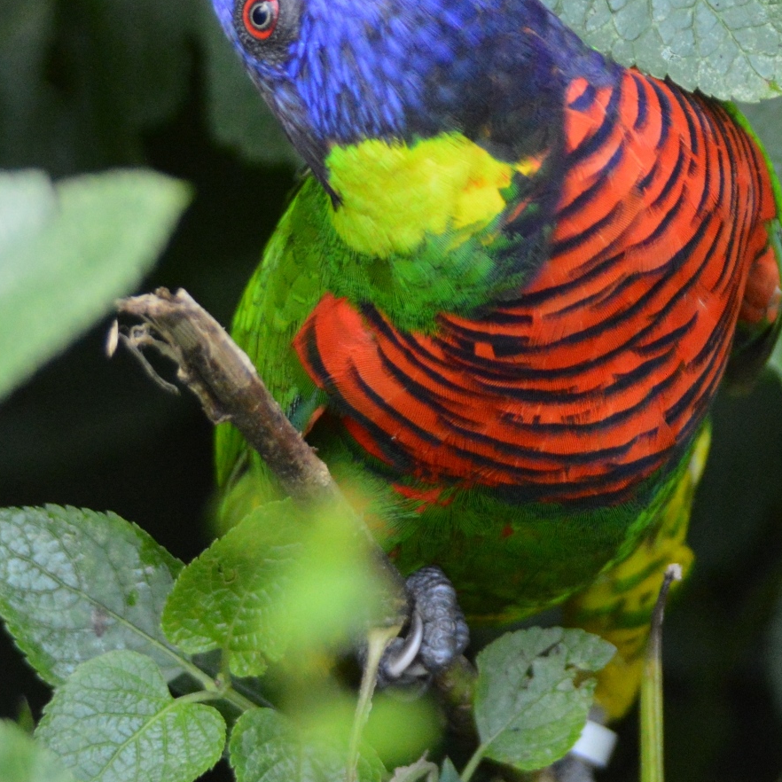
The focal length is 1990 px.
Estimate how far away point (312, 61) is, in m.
0.322
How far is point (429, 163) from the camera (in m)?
0.320
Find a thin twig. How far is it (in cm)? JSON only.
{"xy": [261, 434], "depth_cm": 26.9}
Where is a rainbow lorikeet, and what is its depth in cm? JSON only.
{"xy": [480, 234], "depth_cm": 31.9}
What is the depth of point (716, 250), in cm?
32.9
